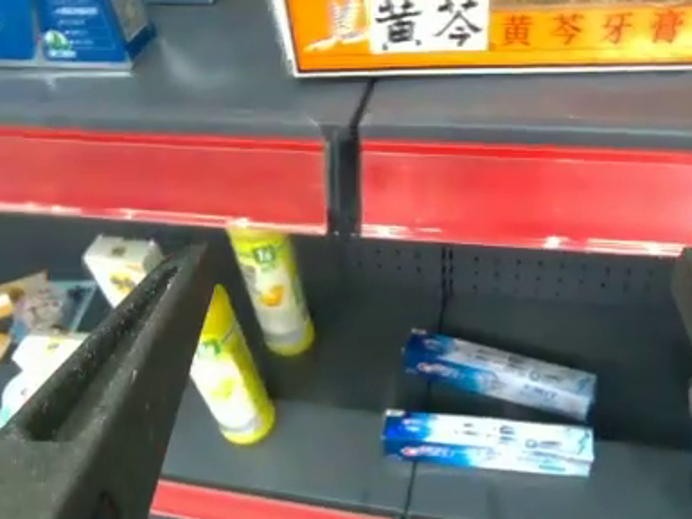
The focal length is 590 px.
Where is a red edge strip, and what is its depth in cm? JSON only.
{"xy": [187, 180], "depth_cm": 25.8}
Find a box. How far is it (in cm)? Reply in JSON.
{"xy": [371, 20], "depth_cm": 24.3}
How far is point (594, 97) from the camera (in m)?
0.232
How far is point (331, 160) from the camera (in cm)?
24.2
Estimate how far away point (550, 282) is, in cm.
71.6
